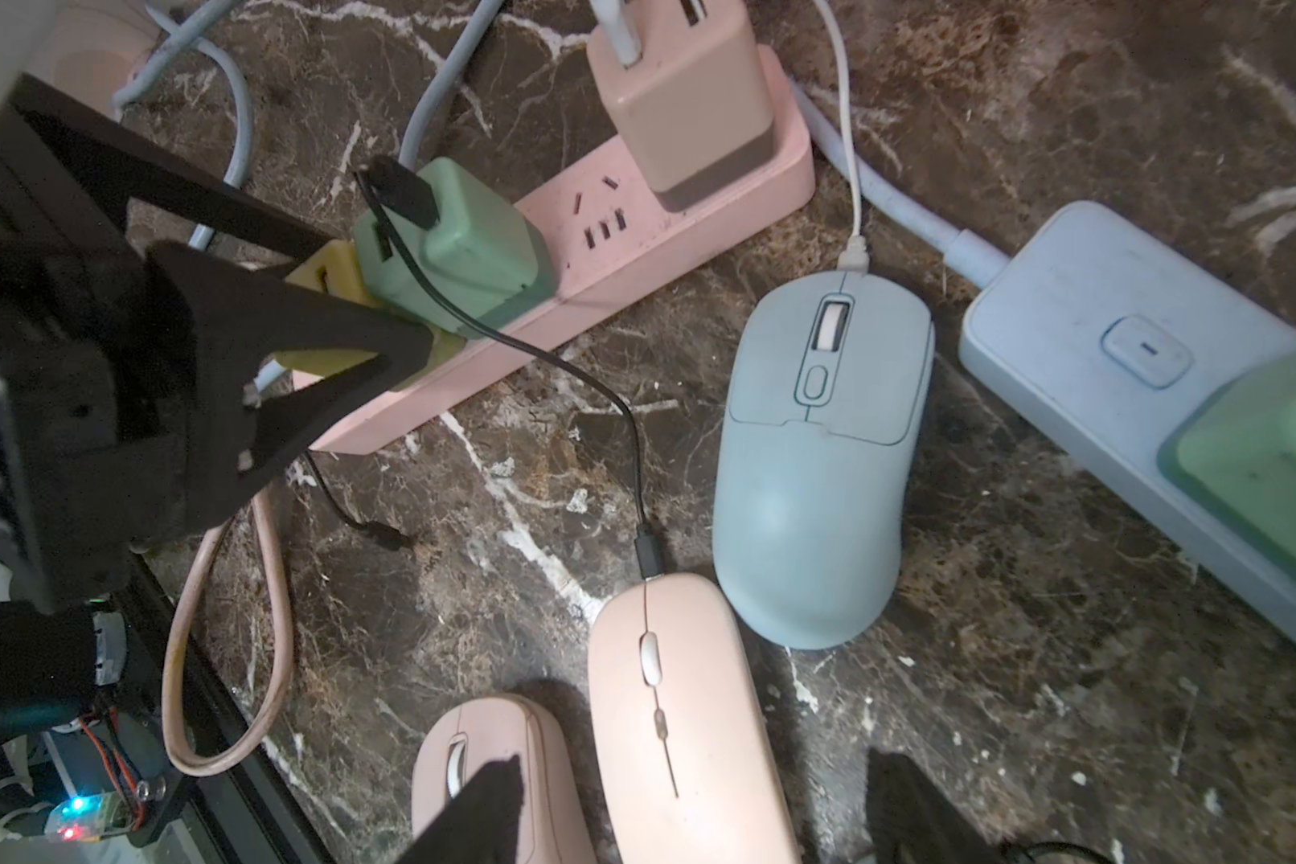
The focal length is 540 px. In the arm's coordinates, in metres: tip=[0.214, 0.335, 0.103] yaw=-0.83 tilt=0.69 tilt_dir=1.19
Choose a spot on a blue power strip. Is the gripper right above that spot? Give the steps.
Blue power strip: pixel (1096, 351)
Spot straight below the gripper: (789, 682)
Error right in the picture ≈ 0.084 m
Error up in the picture ≈ 0.086 m
Picture right, in the arm's axes = (cos(yaw), sin(yaw)) = (cos(-0.83), sin(-0.83)) = (0.675, -0.738)
Picture up, in the arm's axes = (-sin(yaw), cos(yaw)) = (0.738, 0.675)
Move = error right * picture right + error up * picture up = 0.084 * (0.675, -0.738) + 0.086 * (0.738, 0.675) = (0.120, -0.004) m
New position = tip + move = (0.214, 0.335) + (0.120, -0.004) = (0.334, 0.331) m
Distance to move = sqrt(0.120^2 + (-0.004)^2) = 0.120 m
Lined up (within 0.02 m)? 0.120 >= 0.02, so no
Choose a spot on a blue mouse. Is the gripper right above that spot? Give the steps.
Blue mouse: pixel (825, 468)
Spot straight below the gripper: (789, 682)
Error right in the picture ≈ 0.017 m
Error up in the picture ≈ 0.060 m
Picture right, in the arm's axes = (cos(yaw), sin(yaw)) = (cos(-0.83), sin(-0.83)) = (0.675, -0.738)
Picture up, in the arm's axes = (-sin(yaw), cos(yaw)) = (0.738, 0.675)
Move = error right * picture right + error up * picture up = 0.017 * (0.675, -0.738) + 0.060 * (0.738, 0.675) = (0.056, 0.028) m
New position = tip + move = (0.214, 0.335) + (0.056, 0.028) = (0.270, 0.363) m
Distance to move = sqrt(0.056^2 + 0.028^2) = 0.063 m
Lined up (within 0.02 m)? 0.063 >= 0.02, so no
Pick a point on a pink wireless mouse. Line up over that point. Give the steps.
Pink wireless mouse: pixel (696, 751)
Spot straight below the gripper: (789, 682)
Error right in the picture ≈ -0.024 m
Error up in the picture ≈ -0.016 m
Picture right, in the arm's axes = (cos(yaw), sin(yaw)) = (cos(-0.83), sin(-0.83)) = (0.675, -0.738)
Picture up, in the arm's axes = (-sin(yaw), cos(yaw)) = (0.738, 0.675)
Move = error right * picture right + error up * picture up = -0.024 * (0.675, -0.738) + (-0.016) * (0.738, 0.675) = (-0.028, 0.007) m
New position = tip + move = (0.214, 0.335) + (-0.028, 0.007) = (0.186, 0.342) m
Distance to move = sqrt((-0.028)^2 + 0.007^2) = 0.029 m
Lined up to begin with (within 0.02 m)? 0.029 >= 0.02, so no
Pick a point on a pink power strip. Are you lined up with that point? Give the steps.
Pink power strip: pixel (678, 225)
Spot straight below the gripper: (789, 682)
Error right in the picture ≈ -0.030 m
Error up in the picture ≈ 0.140 m
Picture right, in the arm's axes = (cos(yaw), sin(yaw)) = (cos(-0.83), sin(-0.83)) = (0.675, -0.738)
Picture up, in the arm's axes = (-sin(yaw), cos(yaw)) = (0.738, 0.675)
Move = error right * picture right + error up * picture up = -0.030 * (0.675, -0.738) + 0.140 * (0.738, 0.675) = (0.083, 0.117) m
New position = tip + move = (0.214, 0.335) + (0.083, 0.117) = (0.297, 0.452) m
Distance to move = sqrt(0.083^2 + 0.117^2) = 0.143 m
Lined up (within 0.02 m)? 0.143 >= 0.02, so no
